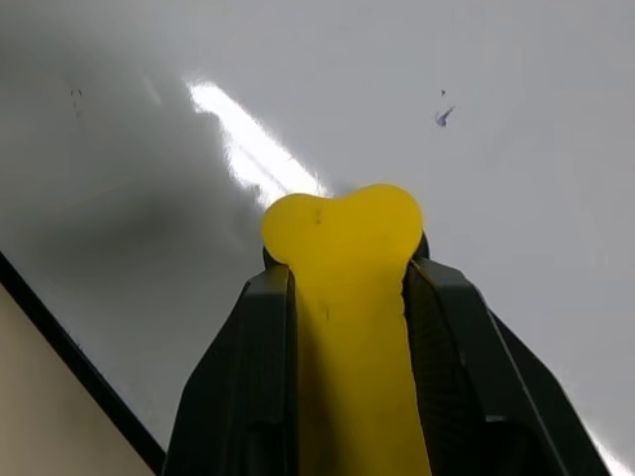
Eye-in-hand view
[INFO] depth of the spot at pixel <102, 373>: 12 cm.
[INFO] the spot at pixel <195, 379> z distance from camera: 7 cm.
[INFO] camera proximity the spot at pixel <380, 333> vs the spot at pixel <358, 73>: The spot at pixel <380, 333>.
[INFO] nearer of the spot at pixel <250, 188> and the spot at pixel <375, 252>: The spot at pixel <375, 252>.
